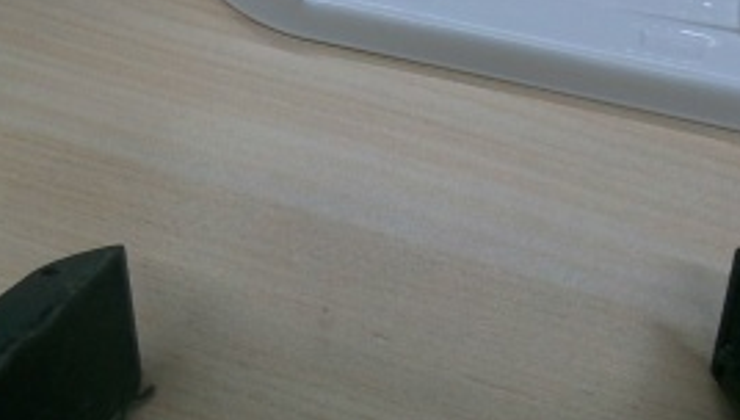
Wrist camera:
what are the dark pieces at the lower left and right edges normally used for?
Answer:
they look like gripper fingers, which are used for grabbing and holding things.
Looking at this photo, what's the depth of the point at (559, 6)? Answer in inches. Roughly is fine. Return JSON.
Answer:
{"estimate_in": 5}
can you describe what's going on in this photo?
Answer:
it's a slightly blurry close-up of a light wood-grain surface, mostly empty in the middle. a pale plastic-looking item with a rounded corner is cut off at the top right, and two dark gripper fingers poke in at the lower left and right edges. nothing is between the fingers.
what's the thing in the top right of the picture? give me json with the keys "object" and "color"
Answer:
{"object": "smooth plastic-looking item with a rounded corner, only partly in view", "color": "white or light grey"}
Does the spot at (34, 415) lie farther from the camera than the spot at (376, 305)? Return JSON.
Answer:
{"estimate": false}
